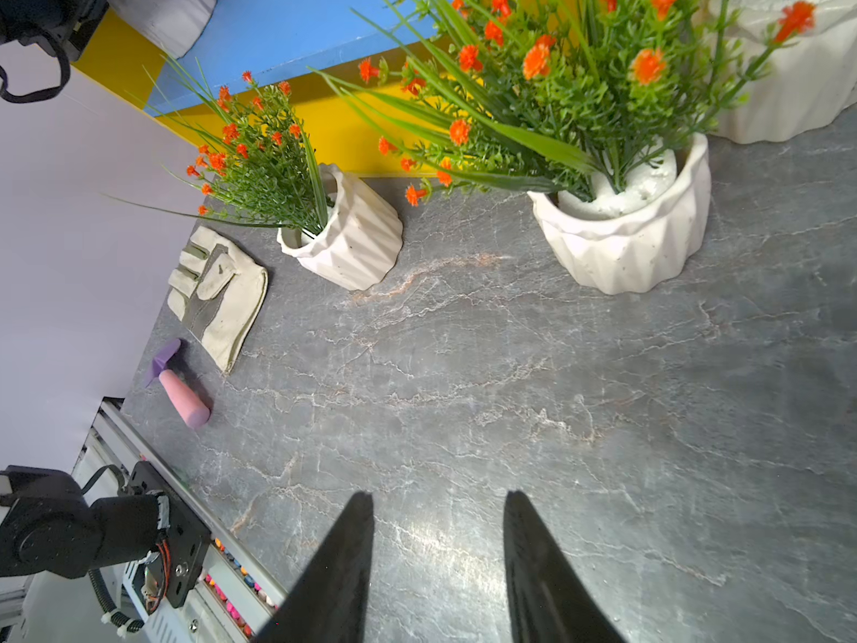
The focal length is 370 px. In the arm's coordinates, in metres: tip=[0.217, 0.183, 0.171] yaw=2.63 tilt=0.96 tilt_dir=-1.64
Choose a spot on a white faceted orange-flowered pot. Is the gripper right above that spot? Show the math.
White faceted orange-flowered pot: pixel (823, 74)
Spot straight below the gripper: (574, 486)
Offset right in the image ~ 0.148 m
Offset up in the image ~ 0.176 m
Image right, in the arm's axes = (cos(yaw), sin(yaw)) = (cos(2.63), sin(2.63)) = (-0.872, 0.490)
Image up, in the arm's axes = (-sin(yaw), cos(yaw)) = (-0.490, -0.872)
Move = offset right * image right + offset up * image up = 0.148 * (-0.872, 0.490) + 0.176 * (-0.490, -0.872) = (-0.215, -0.081) m
Target = tip + move = (0.217, 0.183) + (-0.215, -0.081) = (0.002, 0.102) m
Distance to move = sqrt((-0.215)**2 + (-0.081)**2) = 0.230 m
Lined up (within 0.02 m)? 0.230 >= 0.02, so no
